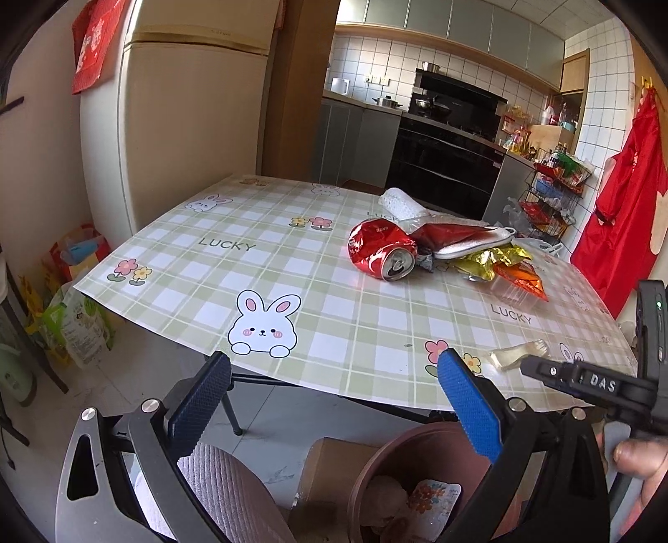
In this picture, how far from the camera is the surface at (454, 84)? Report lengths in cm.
169.4 cm
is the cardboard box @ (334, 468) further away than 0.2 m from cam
Yes
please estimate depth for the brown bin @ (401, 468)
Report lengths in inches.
14.5 in
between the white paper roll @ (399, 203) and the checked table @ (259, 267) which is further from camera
The white paper roll
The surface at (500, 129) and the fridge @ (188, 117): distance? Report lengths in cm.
259.2 cm
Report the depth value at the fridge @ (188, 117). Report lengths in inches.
17.7 in
